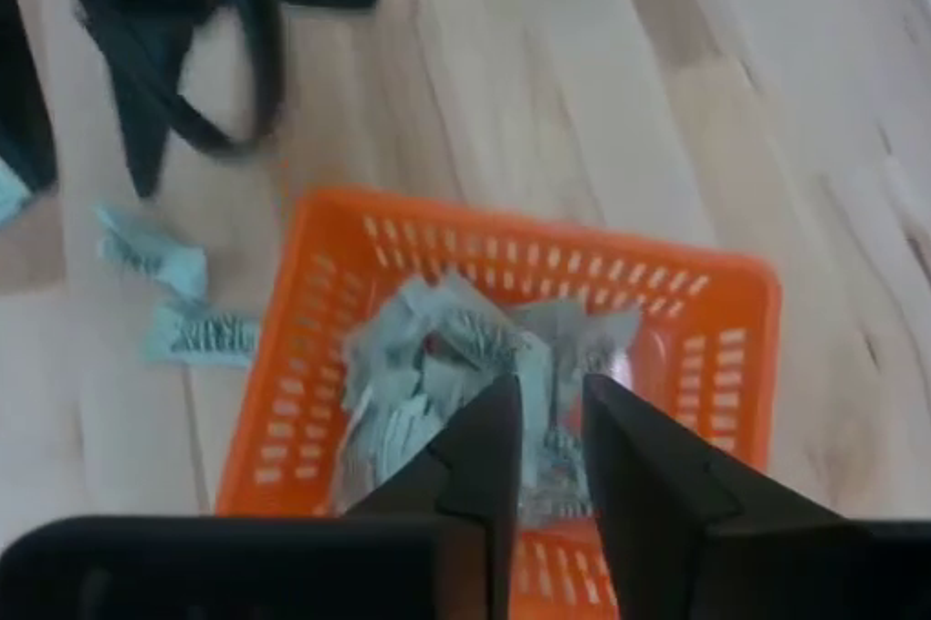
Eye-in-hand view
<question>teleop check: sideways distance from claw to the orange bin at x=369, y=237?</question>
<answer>Should be 55 mm left.</answer>
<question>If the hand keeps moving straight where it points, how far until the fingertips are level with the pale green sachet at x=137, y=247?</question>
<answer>Still 127 mm.</answer>
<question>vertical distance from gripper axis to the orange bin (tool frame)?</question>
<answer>Around 1 mm up, I think.</answer>
